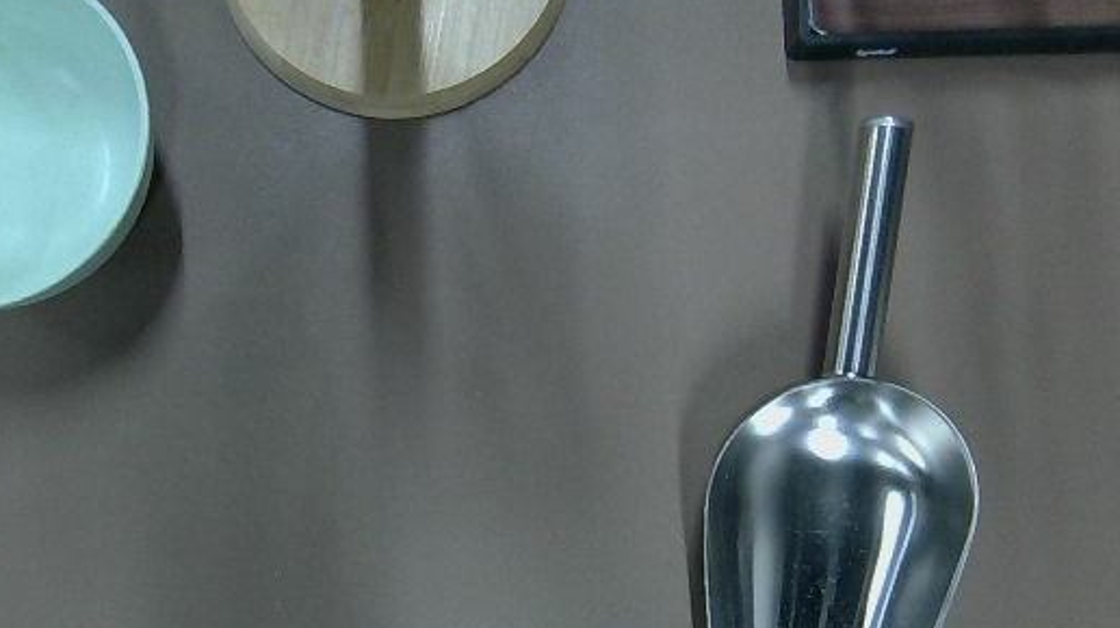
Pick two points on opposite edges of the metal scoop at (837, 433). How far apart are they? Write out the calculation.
Real size ~ 7.9 cm
Opposite edges: (761, 408), (975, 479)
Size in the image = sqrt((975 - 761)**2 + (479 - 408)**2) = 225 px
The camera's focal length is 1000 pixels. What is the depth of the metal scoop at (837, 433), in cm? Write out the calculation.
Depth = focal length * real size / size in the image = 1000 * 7.9 / 225 = 35.1 cm
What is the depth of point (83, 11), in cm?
37.2
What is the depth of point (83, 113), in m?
0.412
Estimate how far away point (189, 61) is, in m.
0.420
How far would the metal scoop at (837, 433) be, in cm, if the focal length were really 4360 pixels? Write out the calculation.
Depth = focal length * real size / size in the image = 4360 * 7.9 / 225 = 153.1 cm
